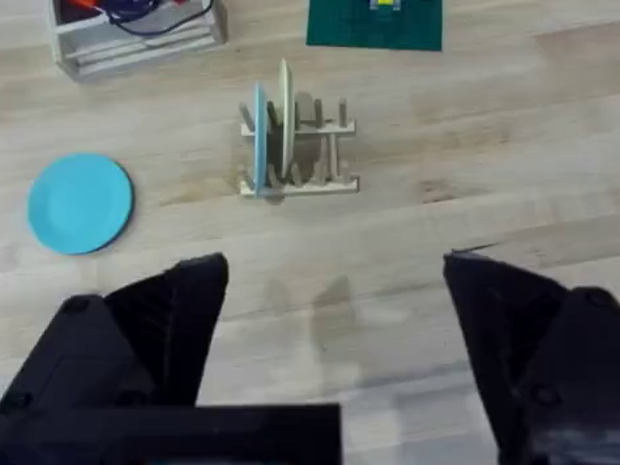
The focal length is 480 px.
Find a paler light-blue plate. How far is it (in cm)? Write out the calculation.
Location: (81, 191)
Opposite edges: (28, 203), (132, 203)
Size in the image = 132 - 28 = 104 px
Physical size ≈ 11.7 cm
Depth = focal length * physical size / size in the image = 480 * 11.7 / 104 = 54.0 cm
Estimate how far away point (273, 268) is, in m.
0.512
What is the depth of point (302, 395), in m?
0.483
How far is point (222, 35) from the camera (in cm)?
56.0
